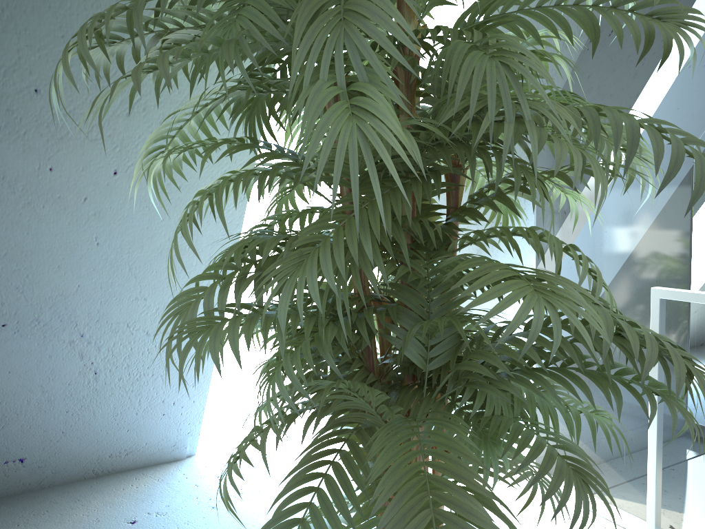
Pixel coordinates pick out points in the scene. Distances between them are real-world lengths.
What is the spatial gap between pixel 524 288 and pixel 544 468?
0.26 m

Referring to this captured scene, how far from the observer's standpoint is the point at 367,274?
0.85m

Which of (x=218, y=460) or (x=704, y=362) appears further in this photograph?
(x=218, y=460)

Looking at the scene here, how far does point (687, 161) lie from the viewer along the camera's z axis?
1.82 metres

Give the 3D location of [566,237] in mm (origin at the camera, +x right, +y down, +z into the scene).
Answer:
(784, -97, 2233)

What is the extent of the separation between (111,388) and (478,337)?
69.8 inches

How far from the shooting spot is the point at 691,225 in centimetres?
182

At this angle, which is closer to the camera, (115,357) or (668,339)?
(668,339)

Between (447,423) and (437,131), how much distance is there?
40cm

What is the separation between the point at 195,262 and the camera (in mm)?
2044

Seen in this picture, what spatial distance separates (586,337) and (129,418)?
221 centimetres

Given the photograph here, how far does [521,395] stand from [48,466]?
2.23 metres

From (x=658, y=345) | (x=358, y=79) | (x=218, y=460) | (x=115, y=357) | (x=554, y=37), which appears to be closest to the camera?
(x=358, y=79)

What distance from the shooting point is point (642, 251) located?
197 cm

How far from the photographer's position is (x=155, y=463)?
8.91 ft

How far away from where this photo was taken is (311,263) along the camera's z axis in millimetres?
807

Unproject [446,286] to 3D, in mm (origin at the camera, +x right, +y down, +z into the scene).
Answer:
(152, 35, 985)

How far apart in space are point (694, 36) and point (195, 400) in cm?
219

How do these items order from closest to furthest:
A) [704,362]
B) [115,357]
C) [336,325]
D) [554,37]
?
[336,325] < [554,37] < [704,362] < [115,357]

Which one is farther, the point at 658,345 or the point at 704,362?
the point at 704,362

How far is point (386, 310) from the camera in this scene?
1.01m

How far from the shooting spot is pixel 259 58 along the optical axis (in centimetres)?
91

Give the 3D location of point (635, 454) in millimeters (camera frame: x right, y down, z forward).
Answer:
(947, 636, 2041)
